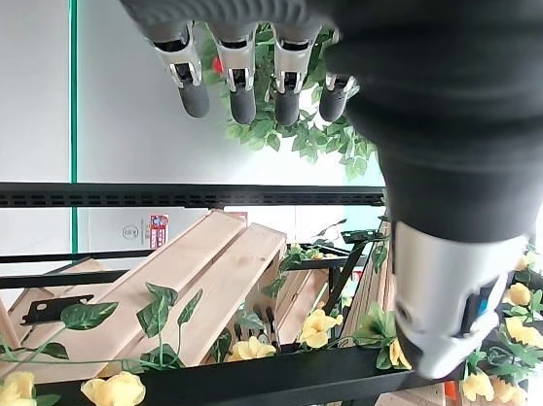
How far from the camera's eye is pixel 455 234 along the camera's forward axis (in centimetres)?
5.8

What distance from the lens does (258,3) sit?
6.6 centimetres

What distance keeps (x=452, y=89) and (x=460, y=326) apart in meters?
0.055

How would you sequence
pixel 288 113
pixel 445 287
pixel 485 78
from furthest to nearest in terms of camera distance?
pixel 288 113 → pixel 445 287 → pixel 485 78

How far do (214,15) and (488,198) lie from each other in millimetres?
70

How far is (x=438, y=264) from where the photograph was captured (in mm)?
63

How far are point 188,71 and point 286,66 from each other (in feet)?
0.150

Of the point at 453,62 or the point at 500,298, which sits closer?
the point at 453,62

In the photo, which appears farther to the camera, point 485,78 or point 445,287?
point 445,287

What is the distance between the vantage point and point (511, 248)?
58 millimetres

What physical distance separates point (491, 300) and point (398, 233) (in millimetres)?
25

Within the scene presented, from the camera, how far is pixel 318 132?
917 millimetres

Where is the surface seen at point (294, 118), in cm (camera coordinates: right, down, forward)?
(1.5, -5.4, 19.4)

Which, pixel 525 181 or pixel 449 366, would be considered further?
pixel 449 366

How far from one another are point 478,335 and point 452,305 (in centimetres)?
1.5

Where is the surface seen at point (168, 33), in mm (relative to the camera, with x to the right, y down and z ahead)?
(-33, -55, 103)

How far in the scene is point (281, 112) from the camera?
0.628ft

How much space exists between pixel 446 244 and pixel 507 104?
2.8 centimetres

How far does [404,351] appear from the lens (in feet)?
0.278

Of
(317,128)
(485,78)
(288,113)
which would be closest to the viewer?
(485,78)

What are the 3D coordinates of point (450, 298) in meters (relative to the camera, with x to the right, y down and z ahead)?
(0.040, 0.021, 0.066)

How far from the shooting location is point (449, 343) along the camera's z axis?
73 millimetres

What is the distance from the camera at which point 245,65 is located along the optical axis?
15.2 centimetres
